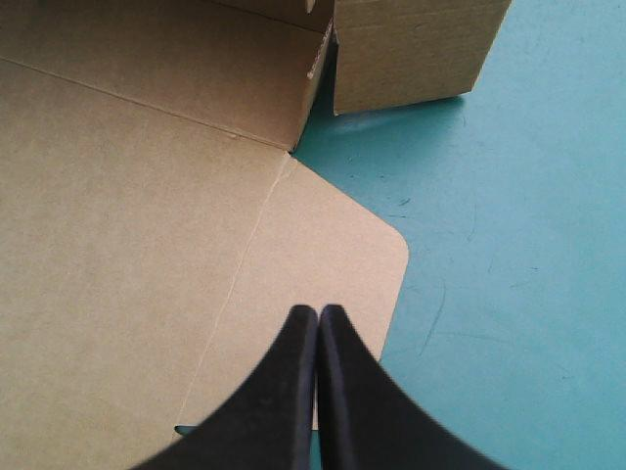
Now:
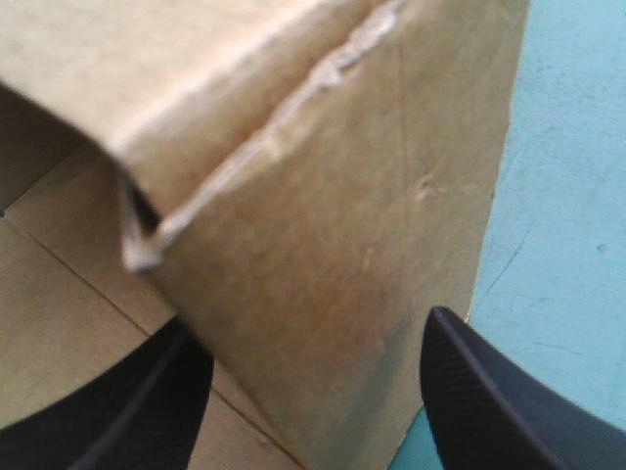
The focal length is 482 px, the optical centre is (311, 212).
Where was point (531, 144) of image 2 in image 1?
out of view
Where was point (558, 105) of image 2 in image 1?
out of view
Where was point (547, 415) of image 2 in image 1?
on the gripper
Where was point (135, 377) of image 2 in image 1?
on the gripper
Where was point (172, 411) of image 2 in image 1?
on the gripper
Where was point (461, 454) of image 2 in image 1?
on the gripper
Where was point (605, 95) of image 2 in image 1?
out of view
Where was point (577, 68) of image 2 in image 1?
out of view
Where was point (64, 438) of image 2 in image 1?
on the gripper
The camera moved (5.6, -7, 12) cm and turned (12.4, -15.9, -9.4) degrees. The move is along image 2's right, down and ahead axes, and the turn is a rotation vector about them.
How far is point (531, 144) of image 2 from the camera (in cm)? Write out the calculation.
Same point in image 1: out of view, so can't triangulate
Estimated depth ~ 26.8 cm
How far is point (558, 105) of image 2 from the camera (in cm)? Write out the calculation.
Same point in image 1: out of view, so can't triangulate
Estimated depth ~ 27.8 cm
